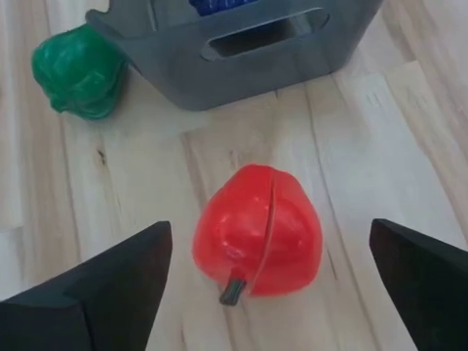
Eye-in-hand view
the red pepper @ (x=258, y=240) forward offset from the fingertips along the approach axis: 14mm
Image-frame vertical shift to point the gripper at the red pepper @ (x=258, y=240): Down
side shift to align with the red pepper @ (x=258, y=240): 4mm left
